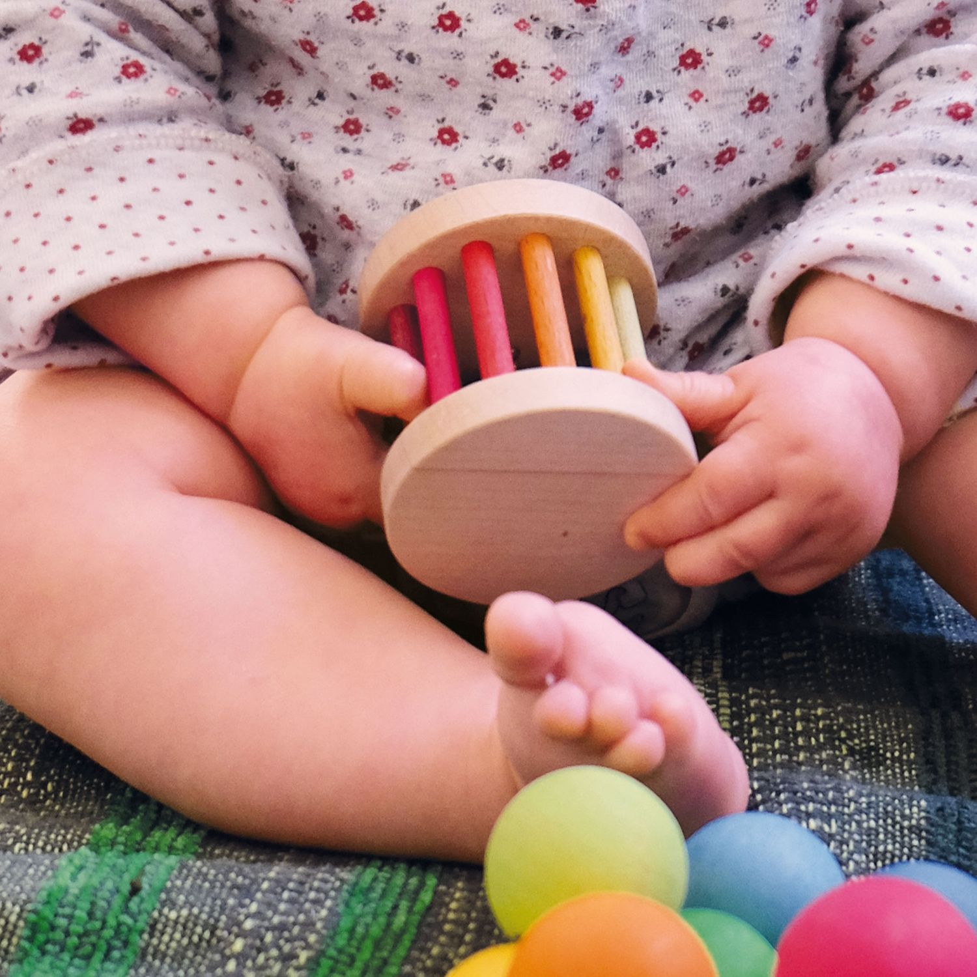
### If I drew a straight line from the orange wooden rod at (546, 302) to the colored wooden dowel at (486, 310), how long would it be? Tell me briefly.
About 15 millimeters, straight-line.

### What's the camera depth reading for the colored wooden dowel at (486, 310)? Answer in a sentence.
The depth is 406 millimeters.

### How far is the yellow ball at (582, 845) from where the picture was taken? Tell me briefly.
About 305 millimeters.

